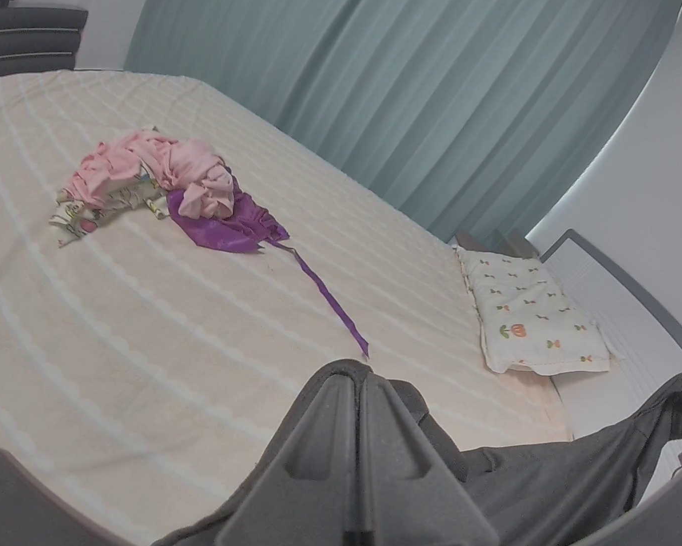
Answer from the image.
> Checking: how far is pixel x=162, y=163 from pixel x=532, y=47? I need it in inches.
65.6 in
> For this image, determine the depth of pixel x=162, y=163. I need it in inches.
14.8 in
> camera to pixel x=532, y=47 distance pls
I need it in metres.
0.812 m
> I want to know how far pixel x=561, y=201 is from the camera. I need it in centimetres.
113.9 cm
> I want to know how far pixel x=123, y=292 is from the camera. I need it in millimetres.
285 mm
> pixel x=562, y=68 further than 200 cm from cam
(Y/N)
N
